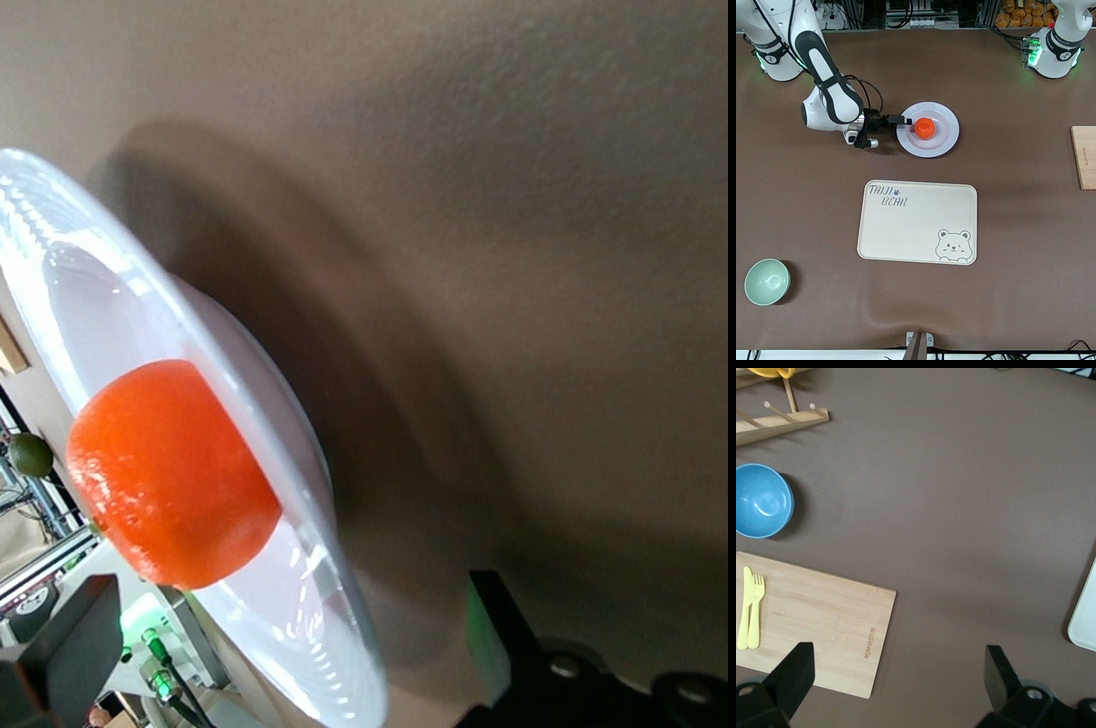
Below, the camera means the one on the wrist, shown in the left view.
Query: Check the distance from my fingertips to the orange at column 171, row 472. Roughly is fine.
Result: 5 centimetres
